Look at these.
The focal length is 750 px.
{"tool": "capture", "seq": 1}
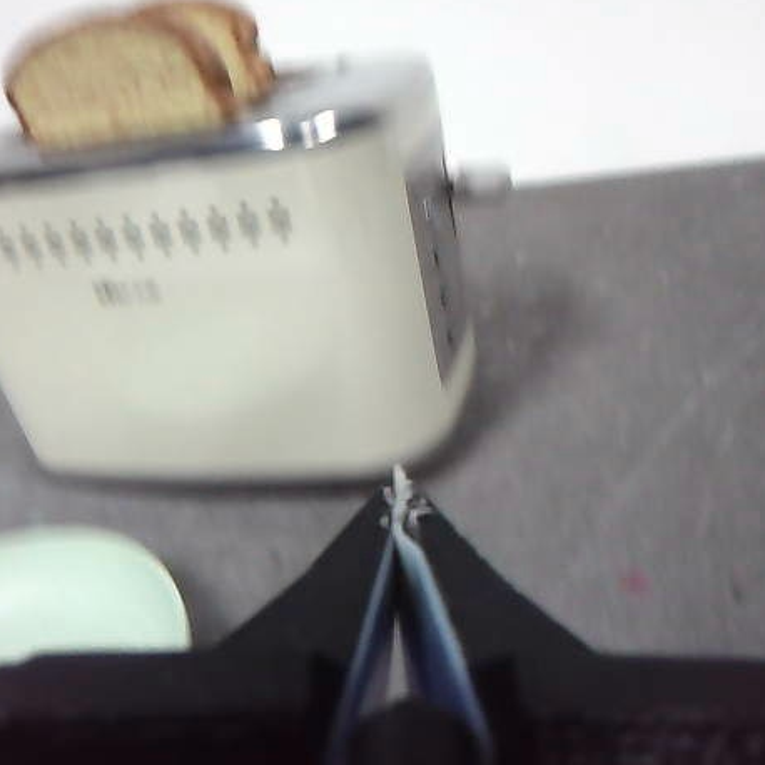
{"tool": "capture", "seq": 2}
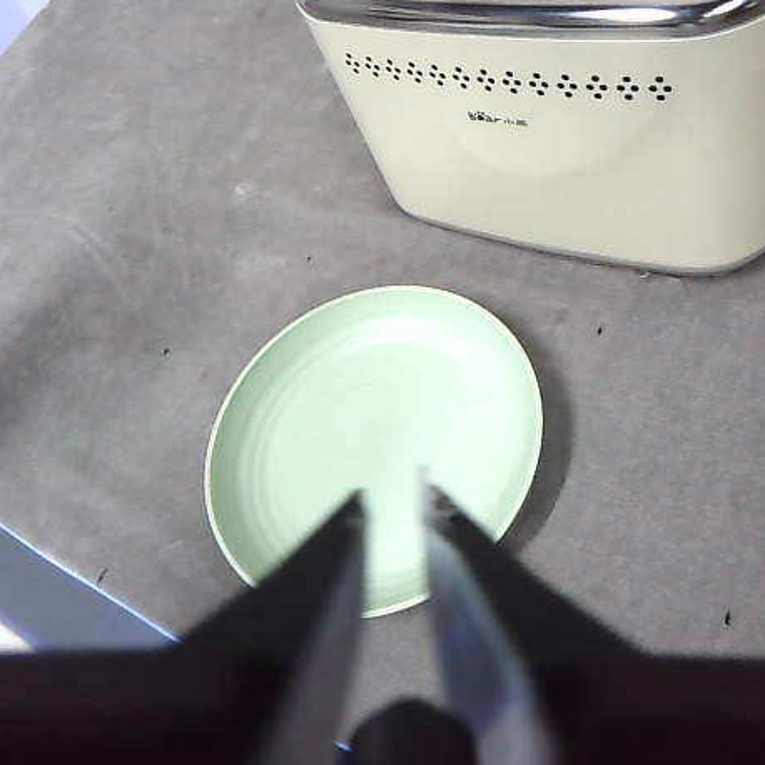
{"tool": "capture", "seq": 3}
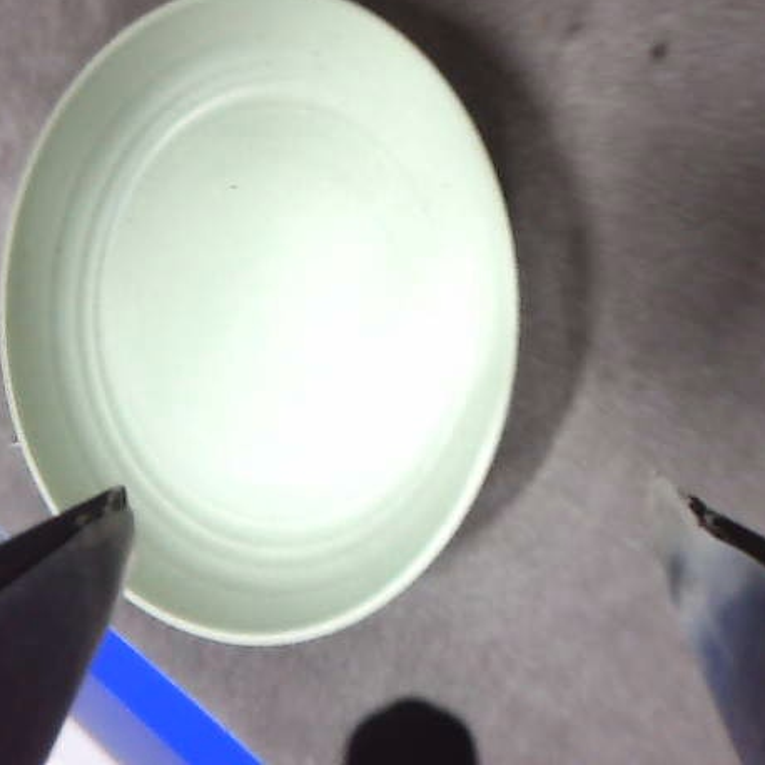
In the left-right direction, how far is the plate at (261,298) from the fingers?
0.045m to the left
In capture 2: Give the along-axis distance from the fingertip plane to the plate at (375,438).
approximately 0.273m
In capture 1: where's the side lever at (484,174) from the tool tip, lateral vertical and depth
0.044m to the right, 0.023m up, 0.271m forward
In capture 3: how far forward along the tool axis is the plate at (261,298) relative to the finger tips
approximately 0.122m
